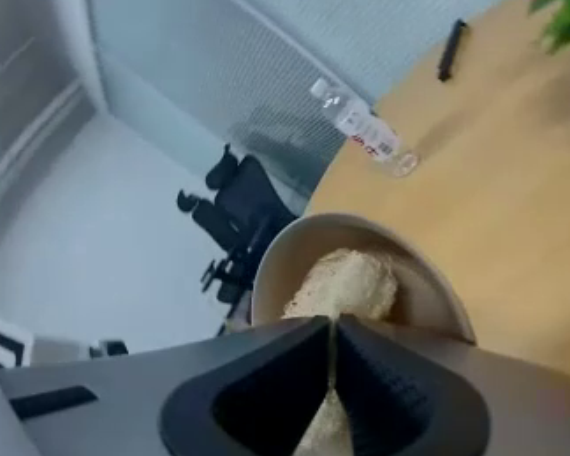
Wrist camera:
What's the distance to point (113, 122) from the camera position?
257.9 cm
what is distance of point (511, 147) to the camera
24.8 cm
Which is farther away in this picture, point (208, 259) or point (551, 254)?
point (208, 259)
Determine whether point (488, 58) is positioned farther from the camera than point (125, 120). Yes or no?
no
How far off is point (407, 233) from whoever took this picture?
36.9 cm
how far is it point (511, 147) to point (488, 58)
26.4 cm
